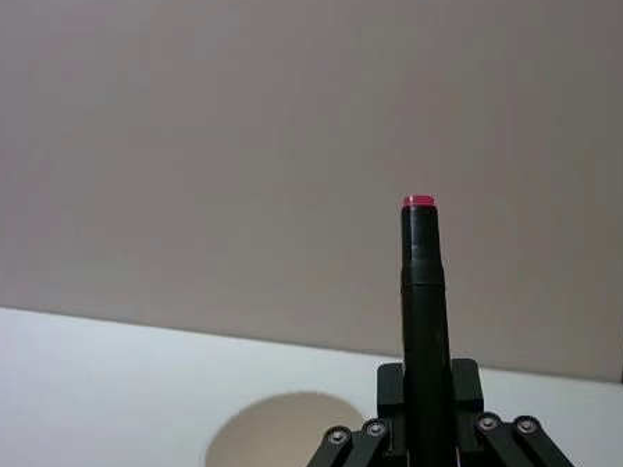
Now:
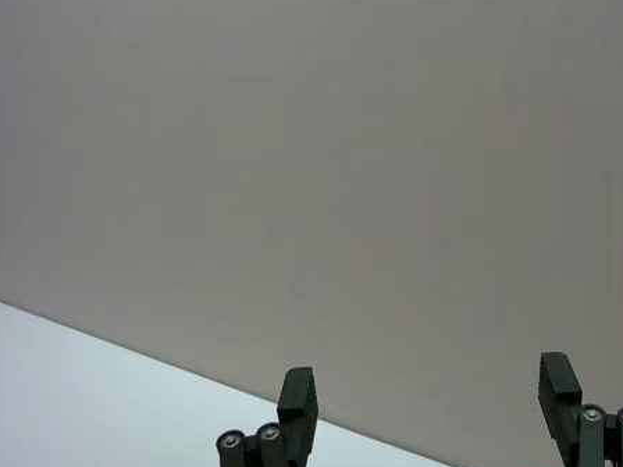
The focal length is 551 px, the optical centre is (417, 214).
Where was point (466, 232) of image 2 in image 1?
[280, 177]
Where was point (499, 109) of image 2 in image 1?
[285, 82]
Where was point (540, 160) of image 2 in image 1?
[321, 117]
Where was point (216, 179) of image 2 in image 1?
[70, 165]
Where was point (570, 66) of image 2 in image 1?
[328, 46]
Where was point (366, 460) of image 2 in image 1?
[240, 360]
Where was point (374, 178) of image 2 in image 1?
[203, 146]
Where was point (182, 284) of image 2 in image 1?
[61, 256]
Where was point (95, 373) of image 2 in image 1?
out of view
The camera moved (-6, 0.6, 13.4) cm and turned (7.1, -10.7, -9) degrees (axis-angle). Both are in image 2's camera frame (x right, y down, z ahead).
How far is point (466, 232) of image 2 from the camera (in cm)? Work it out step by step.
In image 1: (280, 177)
Lens distortion: small
Without the rotation = (280, 177) rotated by (-7.1, 10.7, 9) degrees = (387, 233)
Shift in x = 387 - 466 = -79 px
Pixels from centre = 387 - 417 = -30 px
Depth = (focal length * move right - pixels from centre * move ahead) / shift = (551 * (-6) - (-30) * 13.4) / (-79) = (-3306 - (-402)) / (-79) = -2904 / (-79) = 36.8 cm
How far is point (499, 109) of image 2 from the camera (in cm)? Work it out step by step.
In image 1: (285, 82)
Lens distortion: small
Without the rotation = (285, 82) rotated by (-7.1, 10.7, 9) degrees = (408, 144)
Shift in x = 408 - 499 = -91 px
Pixels from centre = 408 - 417 = -9 px
Depth = (focal length * move right - pixels from centre * move ahead) / shift = (551 * (-6) - (-9) * 13.4) / (-91) = (-3306 - (-120.6)) / (-91) = -3185.4 / (-91) = 35.0 cm
